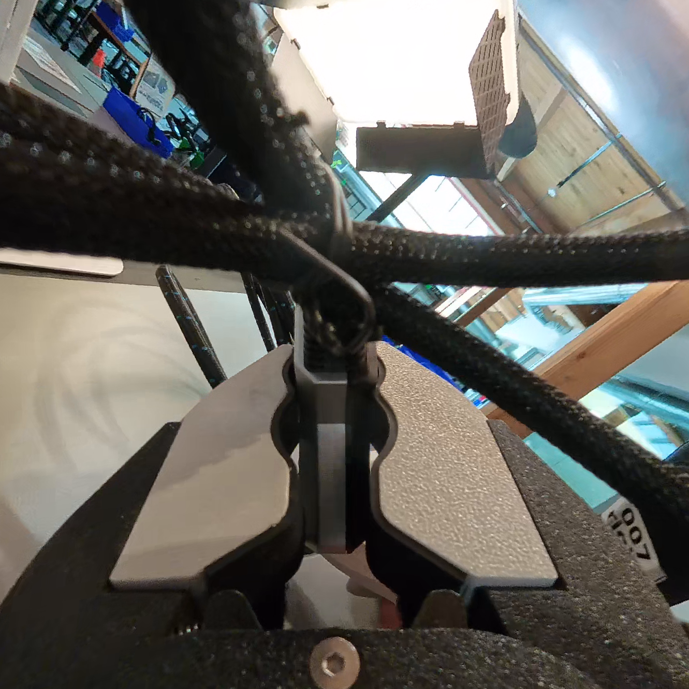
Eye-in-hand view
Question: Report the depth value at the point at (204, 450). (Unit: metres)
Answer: about 0.084 metres

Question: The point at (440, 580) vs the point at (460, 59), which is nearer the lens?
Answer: the point at (440, 580)

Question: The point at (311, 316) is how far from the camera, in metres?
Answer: about 0.082 metres

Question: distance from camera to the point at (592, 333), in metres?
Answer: about 1.766 metres

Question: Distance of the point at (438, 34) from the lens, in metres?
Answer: about 0.491 metres

